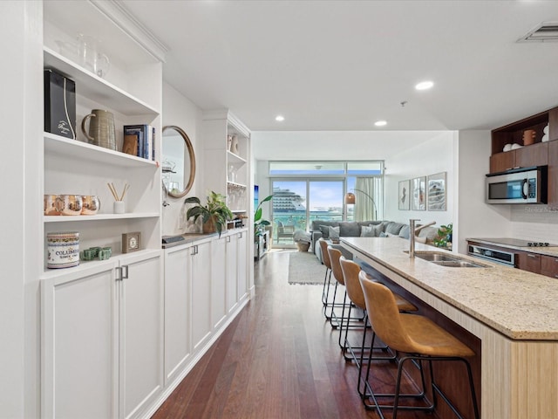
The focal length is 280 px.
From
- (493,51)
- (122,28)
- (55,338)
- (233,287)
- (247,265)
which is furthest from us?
(247,265)

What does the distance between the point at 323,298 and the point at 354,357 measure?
177 cm

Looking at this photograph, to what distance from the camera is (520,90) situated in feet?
9.00

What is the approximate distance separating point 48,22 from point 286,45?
1.35m

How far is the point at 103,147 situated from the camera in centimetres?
155

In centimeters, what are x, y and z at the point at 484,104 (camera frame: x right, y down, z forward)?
(224, -115, 310)

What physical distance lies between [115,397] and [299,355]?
146cm

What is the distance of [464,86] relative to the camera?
8.68 ft

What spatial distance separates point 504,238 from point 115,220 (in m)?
4.87

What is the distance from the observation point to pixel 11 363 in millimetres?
1064

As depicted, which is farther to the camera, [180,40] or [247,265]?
[247,265]

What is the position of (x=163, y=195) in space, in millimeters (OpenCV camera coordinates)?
(-1006, -118, 2477)

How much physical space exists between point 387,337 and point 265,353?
1.42 metres

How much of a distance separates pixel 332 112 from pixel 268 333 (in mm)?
2583

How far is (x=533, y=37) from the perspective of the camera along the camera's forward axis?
1854 mm

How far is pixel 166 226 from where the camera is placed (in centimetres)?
255

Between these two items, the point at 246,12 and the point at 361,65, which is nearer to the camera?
the point at 246,12

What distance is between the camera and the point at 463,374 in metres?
1.55

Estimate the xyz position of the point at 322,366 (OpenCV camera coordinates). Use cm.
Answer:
(35, 128, 232)

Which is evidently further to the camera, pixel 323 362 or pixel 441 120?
pixel 441 120

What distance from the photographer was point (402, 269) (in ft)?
6.02

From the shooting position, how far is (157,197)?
1.95 m

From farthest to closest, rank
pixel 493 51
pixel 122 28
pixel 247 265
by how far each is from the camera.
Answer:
pixel 247 265
pixel 493 51
pixel 122 28
